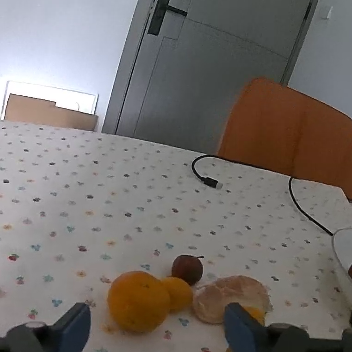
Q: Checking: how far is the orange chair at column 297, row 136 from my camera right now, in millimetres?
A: I'd say 842 mm.
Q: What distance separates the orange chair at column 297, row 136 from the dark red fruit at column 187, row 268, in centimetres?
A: Roughly 67.8 cm.
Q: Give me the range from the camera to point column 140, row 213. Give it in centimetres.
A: 34.0 cm from the camera.
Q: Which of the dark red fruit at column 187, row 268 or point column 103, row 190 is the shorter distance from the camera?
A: It's the dark red fruit at column 187, row 268.
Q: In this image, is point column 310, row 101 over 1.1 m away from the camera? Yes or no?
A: No
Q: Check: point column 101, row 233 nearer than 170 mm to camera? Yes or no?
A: No
